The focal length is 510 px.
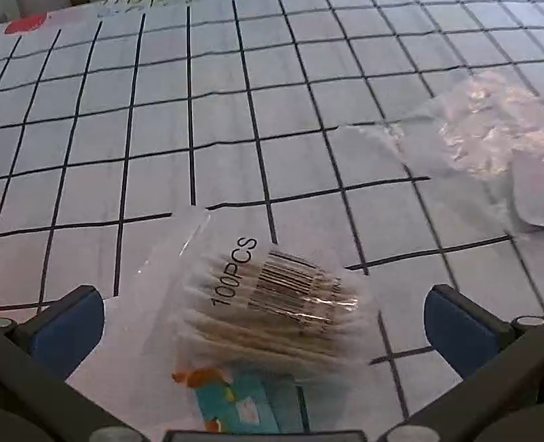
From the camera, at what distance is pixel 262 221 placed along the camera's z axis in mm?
250

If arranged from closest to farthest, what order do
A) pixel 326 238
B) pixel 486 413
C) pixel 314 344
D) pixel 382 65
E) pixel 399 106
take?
pixel 486 413 → pixel 314 344 → pixel 326 238 → pixel 399 106 → pixel 382 65

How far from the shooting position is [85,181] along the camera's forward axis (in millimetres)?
275

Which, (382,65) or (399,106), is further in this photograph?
(382,65)

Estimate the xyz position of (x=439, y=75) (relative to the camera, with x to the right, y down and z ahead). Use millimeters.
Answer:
(114, -96, 320)

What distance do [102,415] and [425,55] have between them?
0.33 m

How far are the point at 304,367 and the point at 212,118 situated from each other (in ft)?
0.58

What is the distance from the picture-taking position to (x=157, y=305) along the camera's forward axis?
197 mm

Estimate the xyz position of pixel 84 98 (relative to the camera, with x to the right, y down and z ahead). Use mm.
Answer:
(-128, -82, 324)

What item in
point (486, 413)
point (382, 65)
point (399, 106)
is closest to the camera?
point (486, 413)

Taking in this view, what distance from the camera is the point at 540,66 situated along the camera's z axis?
32.4 centimetres

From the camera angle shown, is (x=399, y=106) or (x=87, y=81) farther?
(x=87, y=81)

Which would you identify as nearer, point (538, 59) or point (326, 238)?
point (326, 238)

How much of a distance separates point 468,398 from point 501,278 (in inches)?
6.69

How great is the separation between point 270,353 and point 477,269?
0.364 ft

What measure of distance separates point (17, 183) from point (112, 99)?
0.287ft

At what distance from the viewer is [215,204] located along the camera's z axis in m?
0.26

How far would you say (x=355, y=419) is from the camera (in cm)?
18.5

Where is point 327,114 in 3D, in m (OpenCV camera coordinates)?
(0.034, -0.063, 0.299)

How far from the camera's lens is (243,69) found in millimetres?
333

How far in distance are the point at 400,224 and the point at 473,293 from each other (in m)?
0.05

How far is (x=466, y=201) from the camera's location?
0.820 feet

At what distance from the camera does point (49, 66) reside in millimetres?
353
